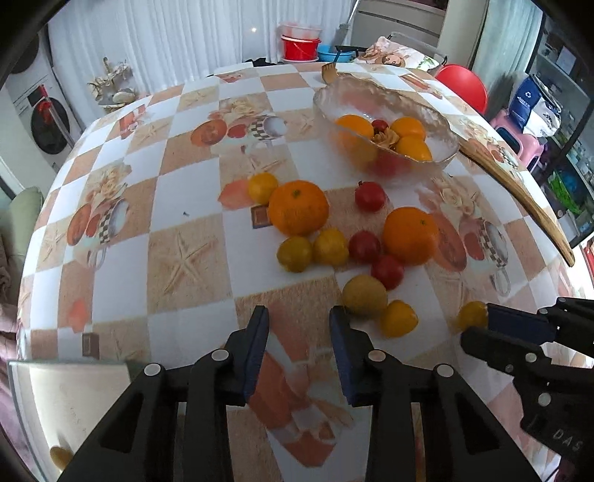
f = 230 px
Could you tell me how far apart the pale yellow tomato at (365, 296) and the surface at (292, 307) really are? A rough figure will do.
approximately 4 cm
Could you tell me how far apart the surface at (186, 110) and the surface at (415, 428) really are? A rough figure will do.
approximately 39 cm
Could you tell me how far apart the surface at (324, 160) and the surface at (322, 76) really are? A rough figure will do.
approximately 19 cm
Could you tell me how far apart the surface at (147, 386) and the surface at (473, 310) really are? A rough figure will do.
approximately 16 cm
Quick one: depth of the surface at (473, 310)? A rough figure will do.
approximately 10 cm
